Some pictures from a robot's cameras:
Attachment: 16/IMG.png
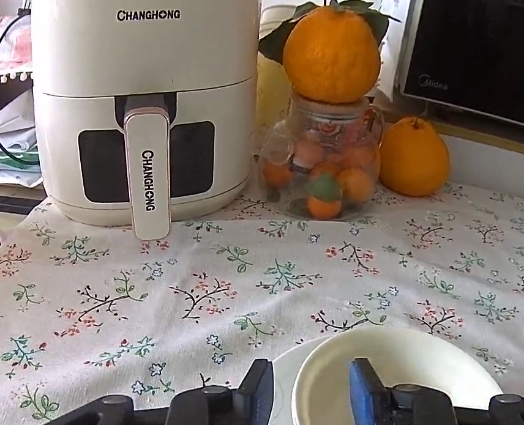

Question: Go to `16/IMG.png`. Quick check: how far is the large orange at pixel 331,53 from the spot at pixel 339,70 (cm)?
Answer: 1.8 cm

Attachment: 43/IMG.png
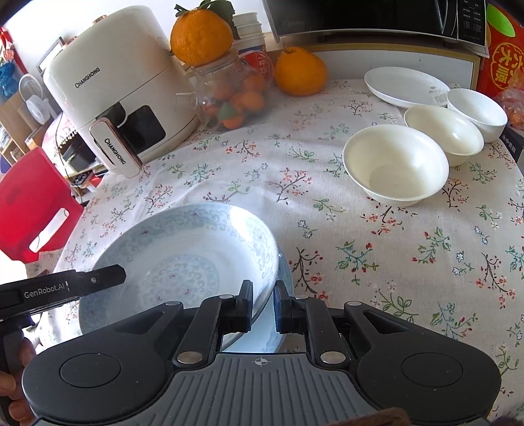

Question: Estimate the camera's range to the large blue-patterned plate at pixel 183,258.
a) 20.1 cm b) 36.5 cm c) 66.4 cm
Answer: a

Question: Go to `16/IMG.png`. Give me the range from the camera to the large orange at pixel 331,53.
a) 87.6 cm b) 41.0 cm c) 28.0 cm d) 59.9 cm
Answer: b

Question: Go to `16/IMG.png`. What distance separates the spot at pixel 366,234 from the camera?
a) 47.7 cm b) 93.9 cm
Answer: a

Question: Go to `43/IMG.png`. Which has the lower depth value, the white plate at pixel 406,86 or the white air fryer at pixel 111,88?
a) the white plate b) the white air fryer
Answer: b

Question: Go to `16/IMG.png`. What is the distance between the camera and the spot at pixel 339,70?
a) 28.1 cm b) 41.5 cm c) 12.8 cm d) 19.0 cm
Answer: b

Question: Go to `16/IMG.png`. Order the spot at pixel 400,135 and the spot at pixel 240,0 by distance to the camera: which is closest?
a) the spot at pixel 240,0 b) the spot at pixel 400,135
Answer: a

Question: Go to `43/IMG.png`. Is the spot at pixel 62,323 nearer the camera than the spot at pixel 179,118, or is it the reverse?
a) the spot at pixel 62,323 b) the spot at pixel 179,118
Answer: a

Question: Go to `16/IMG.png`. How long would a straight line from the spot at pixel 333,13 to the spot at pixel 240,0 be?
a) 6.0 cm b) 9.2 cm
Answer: b

